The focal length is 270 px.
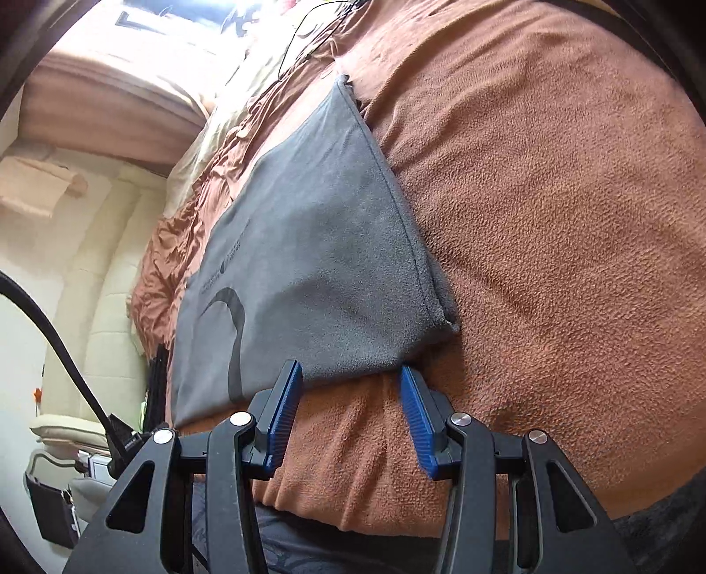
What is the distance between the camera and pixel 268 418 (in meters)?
0.079

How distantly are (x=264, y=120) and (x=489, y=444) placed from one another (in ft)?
2.170

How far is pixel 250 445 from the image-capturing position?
70mm

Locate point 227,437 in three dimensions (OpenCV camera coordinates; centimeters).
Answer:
(-3.5, 3.9, 6.7)

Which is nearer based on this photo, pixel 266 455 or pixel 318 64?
pixel 266 455

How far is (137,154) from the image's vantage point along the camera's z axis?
128.3cm

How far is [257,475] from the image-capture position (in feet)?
0.209

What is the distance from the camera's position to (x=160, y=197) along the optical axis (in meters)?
1.497

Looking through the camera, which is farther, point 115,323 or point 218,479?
point 115,323

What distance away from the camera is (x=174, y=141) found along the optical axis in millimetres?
1305

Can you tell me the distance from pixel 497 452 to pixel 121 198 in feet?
6.889

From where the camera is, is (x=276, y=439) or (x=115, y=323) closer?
(x=276, y=439)

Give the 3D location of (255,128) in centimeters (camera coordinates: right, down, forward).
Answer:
(-21.6, -39.2, 53.4)

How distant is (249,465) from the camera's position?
2.46 inches

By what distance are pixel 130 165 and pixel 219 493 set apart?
2.209m

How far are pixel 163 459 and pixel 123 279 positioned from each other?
157.4cm

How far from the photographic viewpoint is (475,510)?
0.045 m

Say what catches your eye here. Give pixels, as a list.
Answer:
- black cable (49, 330)
- blanket (551, 220)
- cream chair (66, 424)
